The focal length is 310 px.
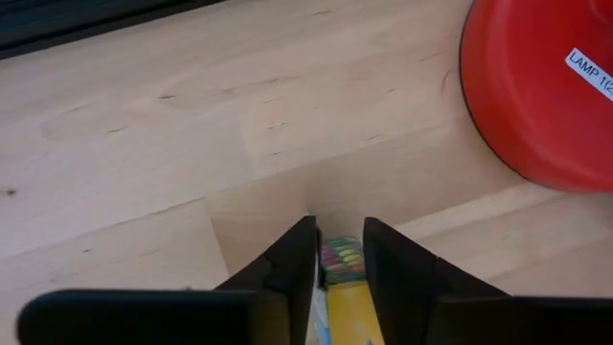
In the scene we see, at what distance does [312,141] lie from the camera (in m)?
0.172

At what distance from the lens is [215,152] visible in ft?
0.551

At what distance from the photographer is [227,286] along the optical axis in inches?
2.36

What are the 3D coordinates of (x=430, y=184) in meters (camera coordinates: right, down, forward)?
(0.069, 0.005, 0.176)

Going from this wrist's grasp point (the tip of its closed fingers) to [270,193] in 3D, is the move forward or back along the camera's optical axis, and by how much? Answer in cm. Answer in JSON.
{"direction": "forward", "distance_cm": 6.0}

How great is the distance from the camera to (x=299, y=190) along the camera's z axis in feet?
0.560

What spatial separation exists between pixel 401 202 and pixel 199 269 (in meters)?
0.117

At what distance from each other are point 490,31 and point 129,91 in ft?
0.633

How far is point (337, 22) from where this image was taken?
0.174 meters

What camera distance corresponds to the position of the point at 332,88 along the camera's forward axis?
0.568 feet

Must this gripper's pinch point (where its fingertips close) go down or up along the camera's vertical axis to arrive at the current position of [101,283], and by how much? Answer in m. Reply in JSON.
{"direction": "down", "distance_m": 0.038}

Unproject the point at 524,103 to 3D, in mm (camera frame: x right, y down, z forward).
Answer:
(108, -37, 155)

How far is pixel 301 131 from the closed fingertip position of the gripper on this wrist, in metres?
0.077

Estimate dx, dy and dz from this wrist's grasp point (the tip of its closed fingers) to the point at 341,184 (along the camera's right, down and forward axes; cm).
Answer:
(0.8, -1.4, 6.3)

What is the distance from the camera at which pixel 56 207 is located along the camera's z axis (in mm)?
162

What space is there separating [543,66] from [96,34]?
23.3cm

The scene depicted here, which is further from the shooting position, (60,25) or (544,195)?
(544,195)

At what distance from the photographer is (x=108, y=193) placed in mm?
164

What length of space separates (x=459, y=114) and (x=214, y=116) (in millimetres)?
139

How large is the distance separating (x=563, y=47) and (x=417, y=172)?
9.5cm

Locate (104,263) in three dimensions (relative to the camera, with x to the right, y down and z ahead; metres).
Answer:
(-0.109, 0.046, 0.163)

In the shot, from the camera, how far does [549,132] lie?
6.12 inches

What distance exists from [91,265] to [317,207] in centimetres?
12.4
